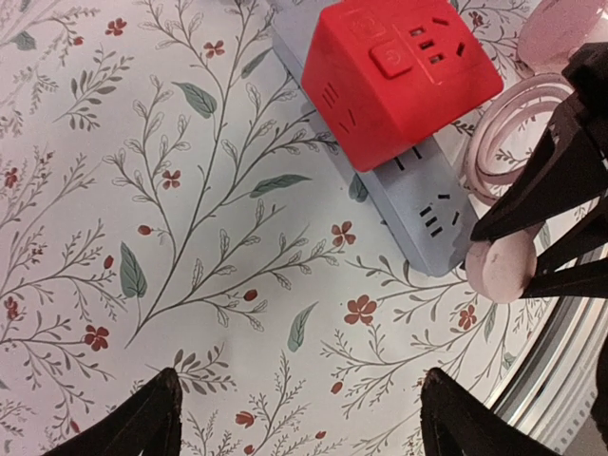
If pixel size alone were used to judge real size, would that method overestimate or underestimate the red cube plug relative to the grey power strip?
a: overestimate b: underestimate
a
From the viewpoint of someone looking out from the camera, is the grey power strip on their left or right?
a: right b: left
a
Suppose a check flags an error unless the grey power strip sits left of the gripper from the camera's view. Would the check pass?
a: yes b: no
b
